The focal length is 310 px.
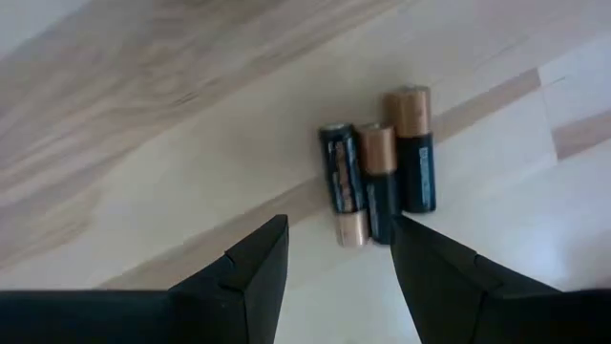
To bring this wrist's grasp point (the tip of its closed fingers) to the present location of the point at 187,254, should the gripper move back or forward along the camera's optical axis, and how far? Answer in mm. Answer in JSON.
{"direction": "forward", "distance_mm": 24}

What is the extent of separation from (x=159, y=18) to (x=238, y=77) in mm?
31

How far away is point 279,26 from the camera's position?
0.336 ft

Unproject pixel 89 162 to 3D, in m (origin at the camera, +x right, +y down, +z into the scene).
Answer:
(-0.084, -0.005, 0.117)

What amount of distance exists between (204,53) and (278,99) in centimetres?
2.9

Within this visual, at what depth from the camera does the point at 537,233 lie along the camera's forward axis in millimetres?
135

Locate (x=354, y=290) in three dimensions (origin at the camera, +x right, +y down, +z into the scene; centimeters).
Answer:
(2.2, 5.3, 14.3)

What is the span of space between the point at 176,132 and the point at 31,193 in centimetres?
6.5

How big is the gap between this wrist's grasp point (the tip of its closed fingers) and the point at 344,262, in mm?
34

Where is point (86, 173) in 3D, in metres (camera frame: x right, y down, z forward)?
(-0.086, -0.001, 0.119)

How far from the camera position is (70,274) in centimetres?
13.5

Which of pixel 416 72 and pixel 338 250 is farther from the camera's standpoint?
pixel 338 250

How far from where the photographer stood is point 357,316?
5.87 inches

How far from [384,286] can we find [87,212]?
13.1 centimetres

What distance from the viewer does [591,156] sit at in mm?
123

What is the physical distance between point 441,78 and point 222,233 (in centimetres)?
10.4

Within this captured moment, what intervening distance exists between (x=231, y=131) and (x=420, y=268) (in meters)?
0.078

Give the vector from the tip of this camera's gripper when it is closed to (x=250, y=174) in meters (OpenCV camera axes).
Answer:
(-0.032, -0.020, 0.011)

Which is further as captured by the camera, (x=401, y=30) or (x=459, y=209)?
(x=459, y=209)

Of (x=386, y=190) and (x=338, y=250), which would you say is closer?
(x=386, y=190)

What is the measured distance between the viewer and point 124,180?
120 mm

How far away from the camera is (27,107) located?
0.359ft

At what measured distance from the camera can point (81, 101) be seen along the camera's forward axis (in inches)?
4.29

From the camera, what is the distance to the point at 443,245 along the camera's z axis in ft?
0.256

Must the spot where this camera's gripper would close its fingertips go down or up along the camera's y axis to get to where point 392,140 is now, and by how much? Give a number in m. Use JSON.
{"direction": "up", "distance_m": 0.031}
